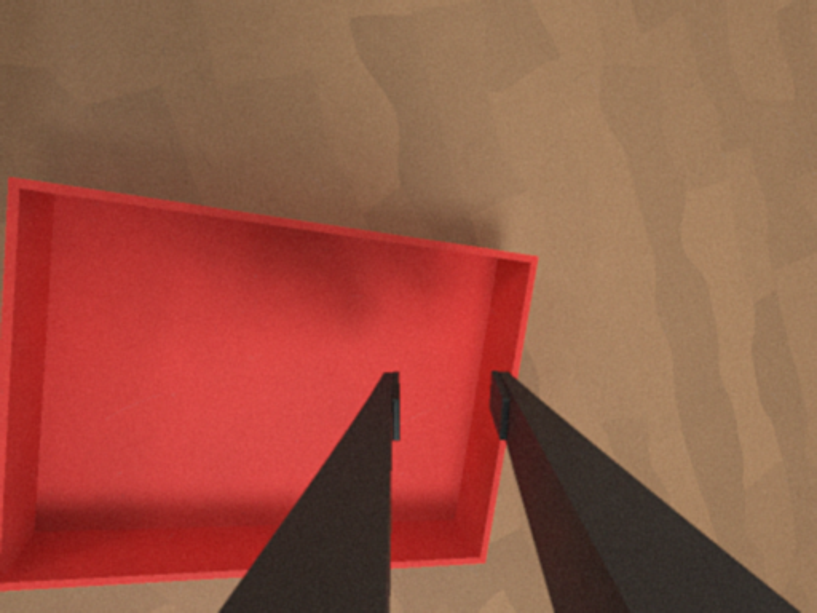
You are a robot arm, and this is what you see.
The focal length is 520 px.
(1) What is the up/down distance the TCP must travel in the tool frame to align with the point at <795, 545>? I need it in inches. A rough figure will do.
Solution: 6 down
(2) What is the up/down distance the TCP must travel in the tool frame to align with the point at <468, 181>? I need it in inches. A rough figure will do.
Solution: 2 up
(3) Tell me whether the jaws would still fall short of the point at <468, 181> once pushed 5 inches along their axis. Return a boolean.
Solution: false
(4) Left or right of the gripper: the tray at <233, 382>?
Solution: left
(5) The point at <795, 545> left of the gripper? Return a boolean.
Solution: false
(6) Depth reading at the tray at <233, 382>? I need it in inches. A rough figure will do. Digits only.
Solution: 7
